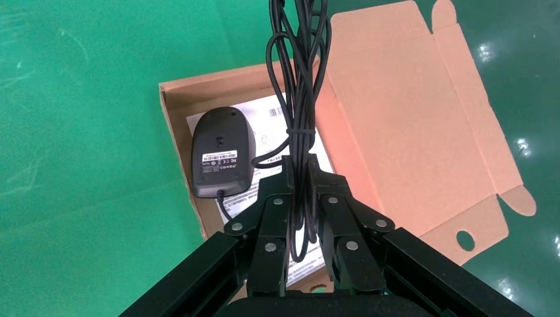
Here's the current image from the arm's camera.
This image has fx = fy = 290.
The camera sees the spot at column 72, row 28 at a depth of 0.296 m.
Seen from the camera, the spot at column 177, row 290 lies at a depth of 0.076 m.
In this image, the depth of the spot at column 454, row 139 is roughly 0.369 m.
In this image, the depth of the spot at column 64, row 18 is roughly 0.296 m.
Seen from the camera, the spot at column 476, row 237 lies at a depth of 0.346 m.
The actual distance between the spot at column 476, row 237 and the spot at column 534, row 285 is close to 0.146 m.
The range from the camera to the spot at column 221, row 199 is 0.274 m.
In camera coordinates, the spot at column 534, row 285 has a depth of 0.394 m.
